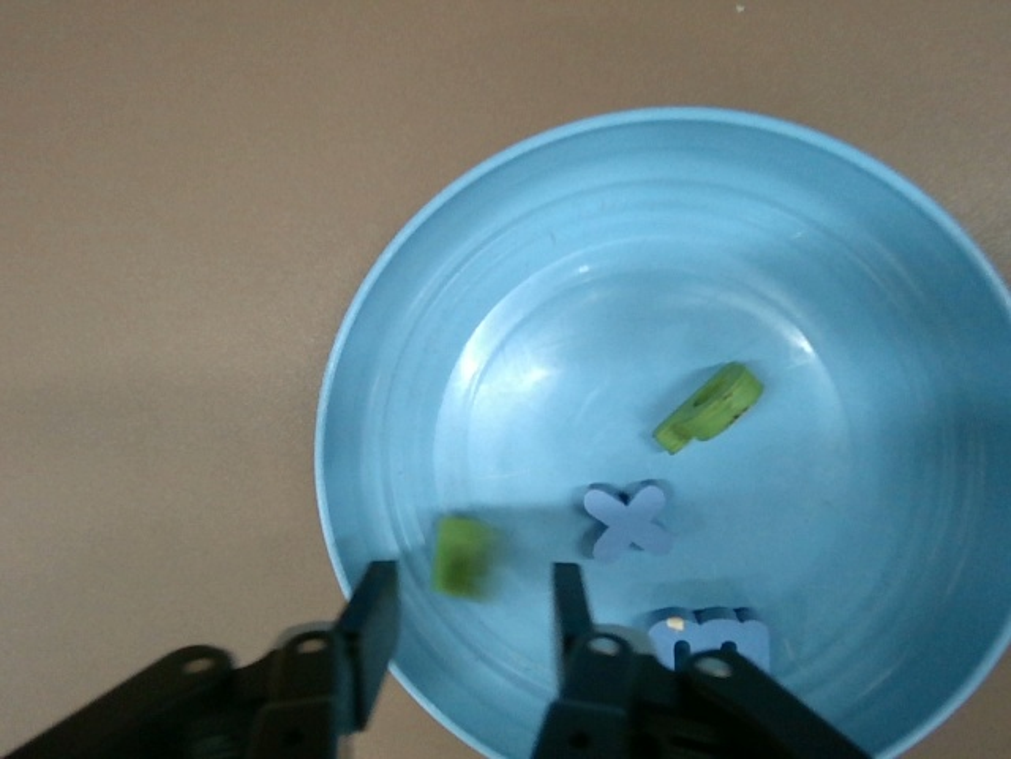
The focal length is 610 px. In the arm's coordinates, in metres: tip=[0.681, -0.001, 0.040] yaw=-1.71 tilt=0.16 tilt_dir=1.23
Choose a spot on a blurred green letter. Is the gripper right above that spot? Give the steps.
Blurred green letter: at (462, 557)
Spot straight below the gripper: (496, 569)
Error right in the picture ≈ -0.009 m
Error up in the picture ≈ 0.007 m
Picture right, in the arm's axes = (cos(yaw), sin(yaw)) = (cos(-1.71), sin(-1.71)) = (-0.139, -0.990)
Picture up, in the arm's axes = (-sin(yaw), cos(yaw)) = (0.990, -0.139)
Move = error right × picture right + error up × picture up = -0.009 × (-0.139, -0.990) + 0.007 × (0.990, -0.139) = (0.008, 0.008) m
Target = tip + move = (0.681, -0.001) + (0.008, 0.008) = (0.689, 0.007) m
Distance to move = √(0.008² + 0.008²) = 0.011 m
Lined up (within 0.02 m)? 0.011 < 0.02, so yes
